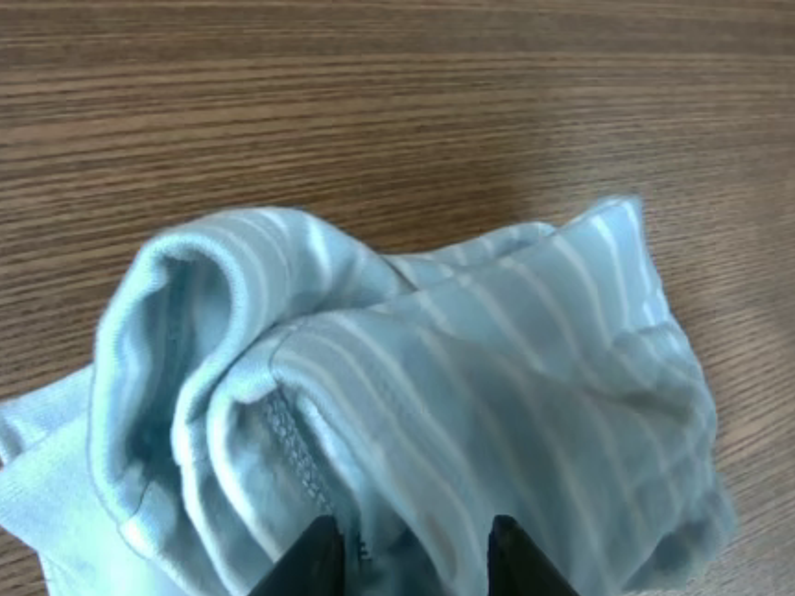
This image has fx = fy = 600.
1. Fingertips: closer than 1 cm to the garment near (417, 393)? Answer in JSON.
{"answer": false}
